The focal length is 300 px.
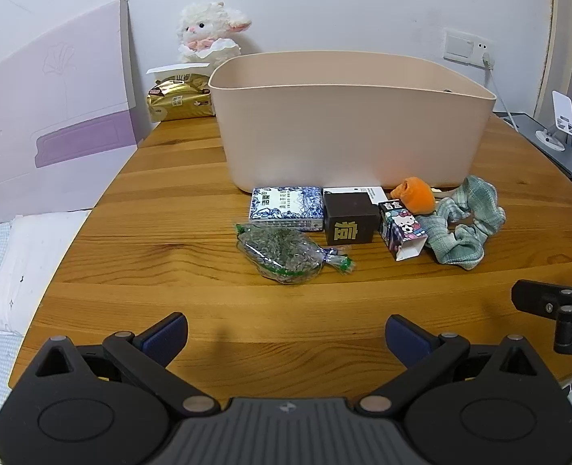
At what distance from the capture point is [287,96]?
0.743ft

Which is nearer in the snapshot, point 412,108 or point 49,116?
point 412,108

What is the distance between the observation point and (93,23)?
478 mm

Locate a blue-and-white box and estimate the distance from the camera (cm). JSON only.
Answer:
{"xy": [287, 207], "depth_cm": 25.7}

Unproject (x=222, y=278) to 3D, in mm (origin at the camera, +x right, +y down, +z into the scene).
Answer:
(-50, 36, 233)

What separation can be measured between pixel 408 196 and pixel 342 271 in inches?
3.30

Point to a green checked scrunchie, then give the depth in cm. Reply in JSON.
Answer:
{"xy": [465, 227], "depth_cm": 22.6}

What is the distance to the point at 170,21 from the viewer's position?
0.551 m

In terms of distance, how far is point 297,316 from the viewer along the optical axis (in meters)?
0.203

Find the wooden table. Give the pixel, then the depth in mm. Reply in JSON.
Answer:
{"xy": [166, 207], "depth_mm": 307}

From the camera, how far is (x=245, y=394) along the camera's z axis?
16.3cm

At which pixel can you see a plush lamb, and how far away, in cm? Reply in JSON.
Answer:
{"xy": [207, 31], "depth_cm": 49.5}

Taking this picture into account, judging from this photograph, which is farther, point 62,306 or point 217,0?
point 217,0

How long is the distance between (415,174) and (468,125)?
78 millimetres

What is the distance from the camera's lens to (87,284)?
23.0cm

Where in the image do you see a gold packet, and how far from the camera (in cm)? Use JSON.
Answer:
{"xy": [178, 97], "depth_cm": 48.3}

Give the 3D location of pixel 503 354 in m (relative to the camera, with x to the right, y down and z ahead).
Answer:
(0.066, 0.036, 0.068)

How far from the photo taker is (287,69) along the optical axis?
38.4 cm

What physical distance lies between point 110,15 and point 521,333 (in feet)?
2.911

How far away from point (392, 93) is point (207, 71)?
382 millimetres

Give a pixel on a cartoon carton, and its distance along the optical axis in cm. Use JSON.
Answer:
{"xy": [402, 230], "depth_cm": 23.0}

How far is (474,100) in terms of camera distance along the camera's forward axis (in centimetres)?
22.1

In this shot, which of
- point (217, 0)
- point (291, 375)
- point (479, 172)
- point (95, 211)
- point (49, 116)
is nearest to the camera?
point (291, 375)
